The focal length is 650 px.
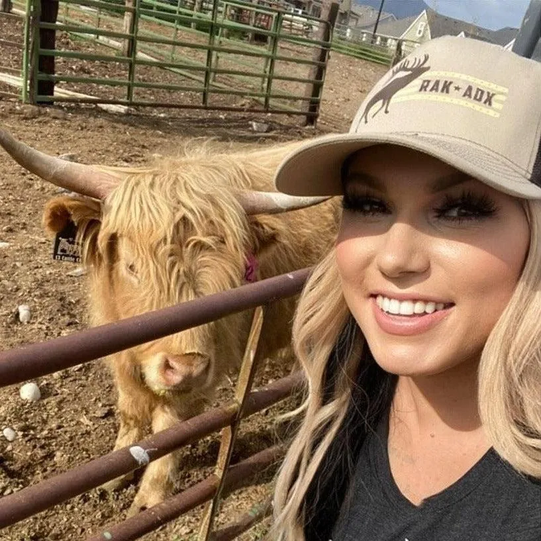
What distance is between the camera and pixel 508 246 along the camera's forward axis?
122 cm

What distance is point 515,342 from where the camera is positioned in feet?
4.16

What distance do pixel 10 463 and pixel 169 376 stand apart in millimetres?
1194

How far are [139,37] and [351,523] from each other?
9.86 metres

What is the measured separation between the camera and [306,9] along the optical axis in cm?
5528

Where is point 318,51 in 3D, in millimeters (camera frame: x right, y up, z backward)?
(946, 4334, -12906)

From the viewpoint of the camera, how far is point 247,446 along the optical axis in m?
4.02

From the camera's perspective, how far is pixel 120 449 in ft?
6.52

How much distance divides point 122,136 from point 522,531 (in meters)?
8.47

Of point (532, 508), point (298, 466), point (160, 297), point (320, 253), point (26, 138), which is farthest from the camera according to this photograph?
point (26, 138)

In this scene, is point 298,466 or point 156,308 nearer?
point 298,466

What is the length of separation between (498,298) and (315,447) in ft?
2.45

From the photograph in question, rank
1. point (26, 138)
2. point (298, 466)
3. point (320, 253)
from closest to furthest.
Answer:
point (298, 466) → point (320, 253) → point (26, 138)

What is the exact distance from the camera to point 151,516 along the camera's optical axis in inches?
90.2

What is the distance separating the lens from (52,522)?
10.2ft

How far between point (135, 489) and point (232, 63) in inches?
610

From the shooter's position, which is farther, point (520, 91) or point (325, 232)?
point (325, 232)

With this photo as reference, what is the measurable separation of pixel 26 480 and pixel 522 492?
2758mm

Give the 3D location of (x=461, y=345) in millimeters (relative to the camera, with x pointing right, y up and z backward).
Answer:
(376, -148, -1284)

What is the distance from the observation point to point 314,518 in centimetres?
170

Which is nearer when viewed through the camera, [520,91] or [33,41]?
[520,91]

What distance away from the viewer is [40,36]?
9148 millimetres

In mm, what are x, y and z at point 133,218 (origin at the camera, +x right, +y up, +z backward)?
(-676, 255, -3209)
